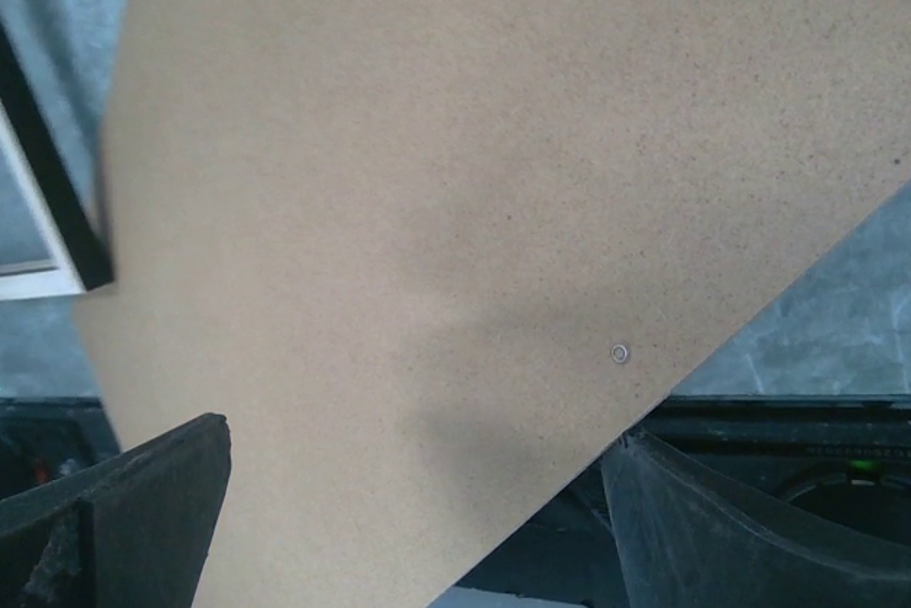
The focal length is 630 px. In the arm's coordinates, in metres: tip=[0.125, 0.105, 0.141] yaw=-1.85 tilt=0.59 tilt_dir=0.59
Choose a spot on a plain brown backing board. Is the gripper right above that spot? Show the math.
Plain brown backing board: pixel (371, 312)
Spot straight below the gripper: (573, 251)
Offset right in the image ~ -0.090 m
Offset up in the image ~ -0.042 m
Image right, in the arm's axes = (cos(yaw), sin(yaw)) = (cos(-1.85), sin(-1.85)) = (-0.276, -0.961)
Image up, in the arm's axes = (-sin(yaw), cos(yaw)) = (0.961, -0.276)
Move = offset right * image right + offset up * image up = -0.090 * (-0.276, -0.961) + (-0.042) * (0.961, -0.276) = (-0.016, 0.098) m
Goal = tip + move = (0.125, 0.105) + (-0.016, 0.098) = (0.109, 0.203) m
Length of the move = sqrt((-0.016)**2 + 0.098**2) = 0.099 m
Lined up (within 0.02 m)? 0.099 >= 0.02, so no
